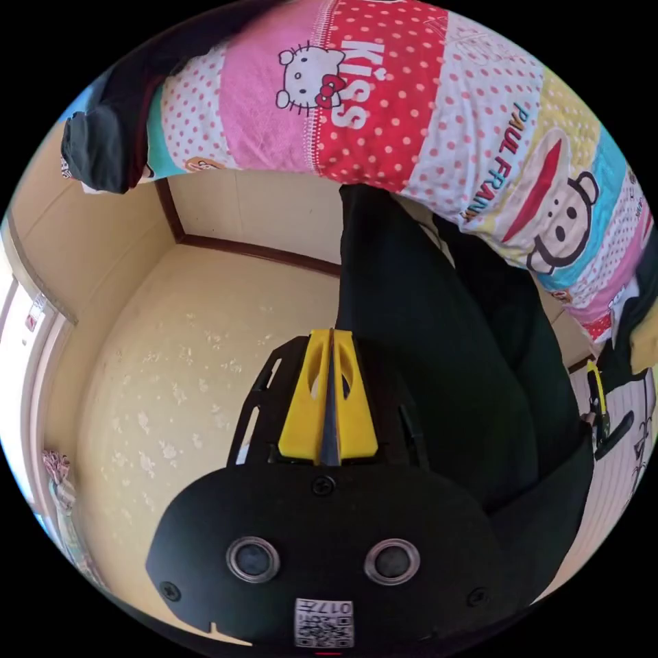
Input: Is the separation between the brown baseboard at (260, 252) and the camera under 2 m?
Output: yes
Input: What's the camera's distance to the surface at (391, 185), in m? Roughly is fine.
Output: 0.20 m
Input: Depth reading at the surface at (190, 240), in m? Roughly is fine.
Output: 1.14 m
